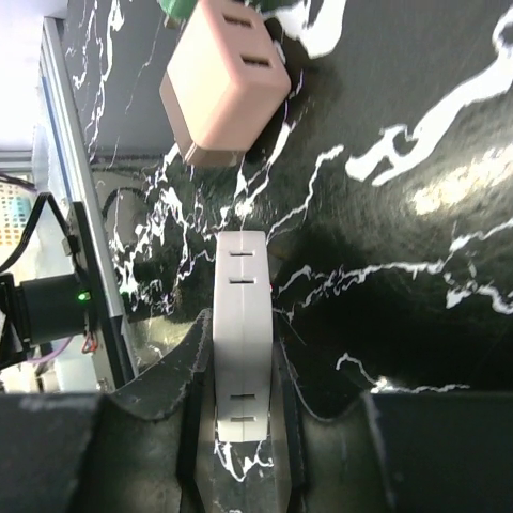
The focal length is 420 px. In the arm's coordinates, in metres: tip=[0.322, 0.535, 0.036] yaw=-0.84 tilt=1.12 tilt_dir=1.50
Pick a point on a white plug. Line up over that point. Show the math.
White plug: pixel (243, 280)
Where the gripper would land: (292, 305)
Offset right in the picture ≈ 0.015 m, ignoring height (the point only appears left of the landing spot because of the viewpoint)
Offset up in the picture ≈ 0.016 m
Picture right, in the arm's axes = (cos(yaw), sin(yaw)) = (cos(-0.84), sin(-0.84)) = (0.667, -0.745)
Picture up, in the arm's axes = (-sin(yaw), cos(yaw)) = (0.745, 0.667)
Move = offset right × picture right + offset up × picture up = 0.015 × (0.667, -0.745) + 0.016 × (0.745, 0.667) = (0.022, -0.001) m
Target = tip + move = (0.322, 0.535) + (0.022, -0.001) = (0.344, 0.534) m
Length of the move = √(0.022² + (-0.001)²) = 0.022 m
Lined up to begin with (within 0.02 m)? 0.022 ≥ 0.02, so no
